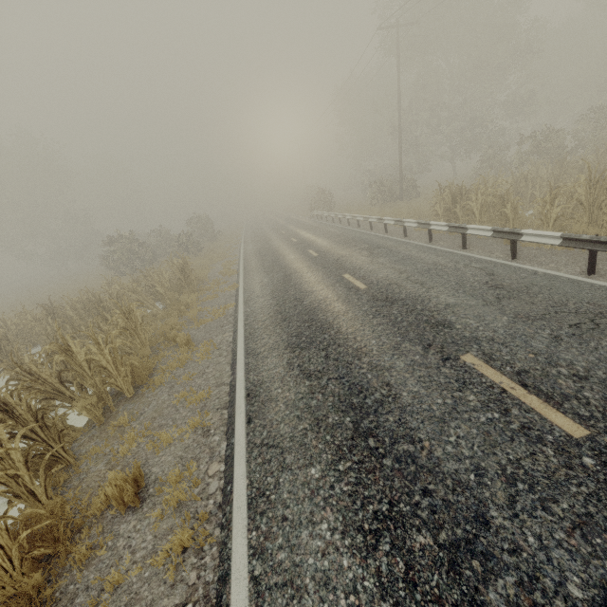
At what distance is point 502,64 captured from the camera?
2373 centimetres

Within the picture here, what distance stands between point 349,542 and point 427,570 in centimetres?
67

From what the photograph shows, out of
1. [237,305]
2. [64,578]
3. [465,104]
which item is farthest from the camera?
[465,104]

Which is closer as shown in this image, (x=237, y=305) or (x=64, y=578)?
(x=64, y=578)

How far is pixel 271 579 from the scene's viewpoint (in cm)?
270

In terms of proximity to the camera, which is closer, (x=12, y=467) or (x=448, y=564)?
(x=448, y=564)

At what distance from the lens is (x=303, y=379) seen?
5.29 m

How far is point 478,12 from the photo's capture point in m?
24.3

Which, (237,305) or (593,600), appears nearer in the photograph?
(593,600)

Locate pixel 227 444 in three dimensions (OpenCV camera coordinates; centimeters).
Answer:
(-114, 211, 454)

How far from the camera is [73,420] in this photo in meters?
7.94

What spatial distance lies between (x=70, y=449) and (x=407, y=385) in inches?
241

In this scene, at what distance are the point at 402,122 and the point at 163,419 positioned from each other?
3104 centimetres

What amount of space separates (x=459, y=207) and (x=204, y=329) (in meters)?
10.7

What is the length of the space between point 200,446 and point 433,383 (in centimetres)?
365

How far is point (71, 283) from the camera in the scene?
29.7m

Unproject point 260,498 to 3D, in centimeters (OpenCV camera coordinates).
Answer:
(-49, 222, 346)

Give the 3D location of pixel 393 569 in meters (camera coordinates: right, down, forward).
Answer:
(0.74, 2.19, 2.50)

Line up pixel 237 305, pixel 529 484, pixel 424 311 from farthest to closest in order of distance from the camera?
pixel 237 305 > pixel 424 311 > pixel 529 484

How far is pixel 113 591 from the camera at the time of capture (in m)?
3.10

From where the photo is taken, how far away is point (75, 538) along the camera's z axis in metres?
3.78

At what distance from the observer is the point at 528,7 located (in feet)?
84.3
